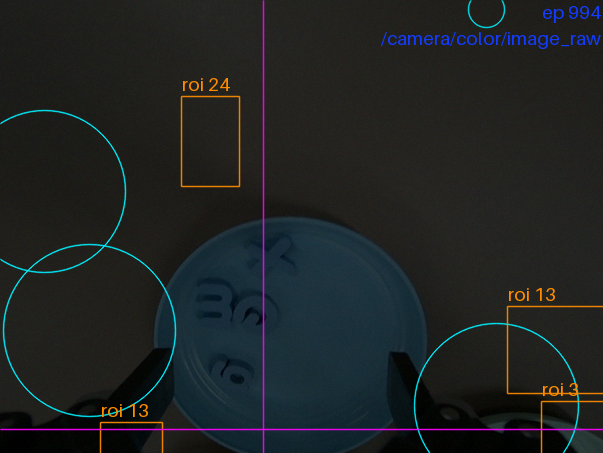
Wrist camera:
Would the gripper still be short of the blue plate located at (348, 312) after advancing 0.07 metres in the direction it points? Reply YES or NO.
YES
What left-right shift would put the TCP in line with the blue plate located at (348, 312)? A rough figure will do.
0.04 metres right
